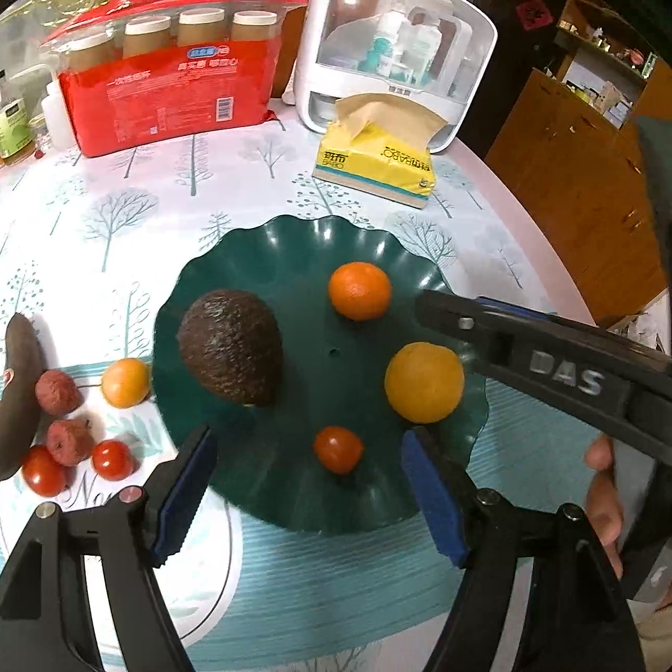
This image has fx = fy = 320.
How wide is the avocado @ (232, 353) from the gripper's point of view?
(A) 3.6 in (B) 2.3 in (C) 5.7 in (D) 1.5 in
B
I'd like to know which is nearer the camera: the round table @ (214, 170) or the green plate @ (287, 248).
(A) the round table (B) the green plate
B
Could you estimate how far the avocado @ (232, 353) is from the camera?
(A) 6.4 in (B) 31.1 in (C) 14.1 in
A
